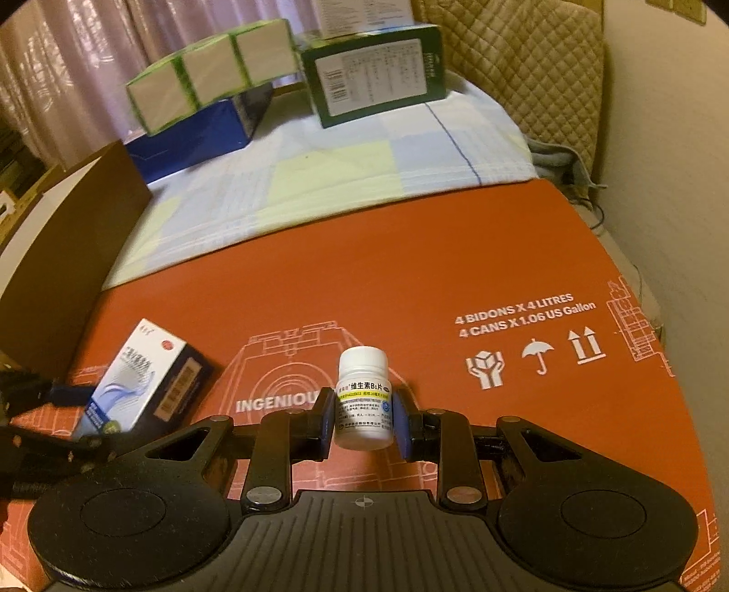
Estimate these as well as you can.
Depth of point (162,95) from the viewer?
about 360 millimetres

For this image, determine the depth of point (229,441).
about 82 millimetres

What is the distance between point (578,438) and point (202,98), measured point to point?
about 570 millimetres

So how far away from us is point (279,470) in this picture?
about 65 millimetres

